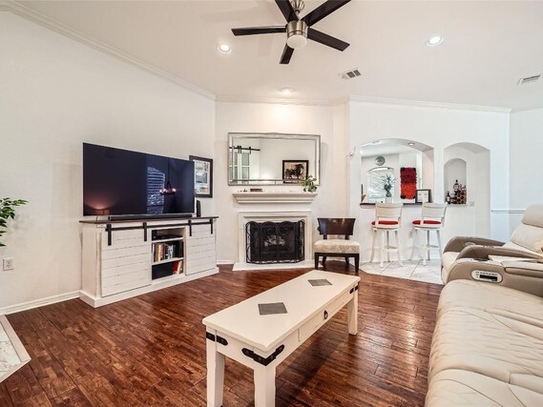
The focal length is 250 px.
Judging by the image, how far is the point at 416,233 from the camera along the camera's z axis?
432 centimetres

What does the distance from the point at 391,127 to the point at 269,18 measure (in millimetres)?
2833

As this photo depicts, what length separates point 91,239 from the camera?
8.74 feet

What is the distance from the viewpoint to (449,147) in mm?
4641

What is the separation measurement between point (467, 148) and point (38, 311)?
6875 mm

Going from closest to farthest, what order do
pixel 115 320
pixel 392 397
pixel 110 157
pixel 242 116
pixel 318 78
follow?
pixel 392 397
pixel 115 320
pixel 110 157
pixel 318 78
pixel 242 116

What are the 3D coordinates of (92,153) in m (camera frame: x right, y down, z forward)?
(-1.89, -0.52, 2.69)

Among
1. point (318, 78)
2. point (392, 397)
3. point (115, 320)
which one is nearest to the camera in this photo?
point (392, 397)

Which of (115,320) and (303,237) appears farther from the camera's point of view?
(303,237)

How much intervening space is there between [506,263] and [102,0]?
3924 millimetres

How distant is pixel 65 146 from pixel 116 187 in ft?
2.10

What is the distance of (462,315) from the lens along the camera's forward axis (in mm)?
1175

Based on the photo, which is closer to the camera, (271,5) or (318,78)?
(271,5)

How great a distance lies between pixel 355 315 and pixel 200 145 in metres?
3.32

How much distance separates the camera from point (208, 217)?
3570 millimetres

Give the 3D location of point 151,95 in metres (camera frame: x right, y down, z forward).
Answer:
(-1.64, -1.48, 3.45)

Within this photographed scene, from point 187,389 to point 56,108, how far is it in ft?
9.81

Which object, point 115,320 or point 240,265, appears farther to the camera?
point 240,265

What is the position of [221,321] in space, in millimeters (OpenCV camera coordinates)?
(-241, 582, 1223)

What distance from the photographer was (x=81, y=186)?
2.84m

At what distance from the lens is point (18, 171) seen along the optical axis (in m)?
2.46

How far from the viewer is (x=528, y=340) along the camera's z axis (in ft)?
3.18

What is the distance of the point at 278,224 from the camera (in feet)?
13.5
